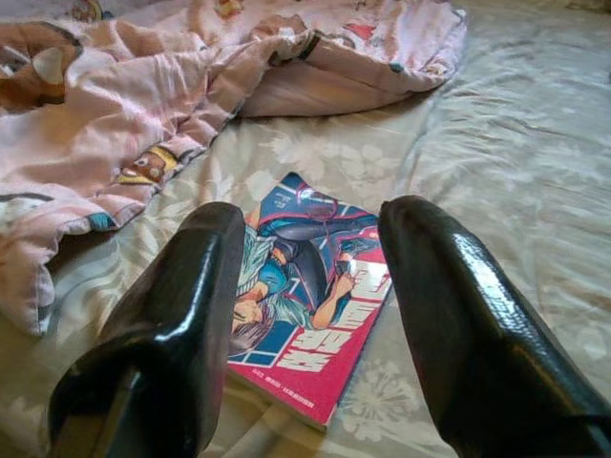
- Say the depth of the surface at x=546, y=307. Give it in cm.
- 34.1 cm.
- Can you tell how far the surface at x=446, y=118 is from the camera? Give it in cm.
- 57.5 cm.
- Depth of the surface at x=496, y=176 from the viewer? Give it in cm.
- 48.1 cm.
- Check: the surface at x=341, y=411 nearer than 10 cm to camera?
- No.
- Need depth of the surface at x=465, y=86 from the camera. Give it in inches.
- 26.1 in.
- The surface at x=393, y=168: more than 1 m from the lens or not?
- No.
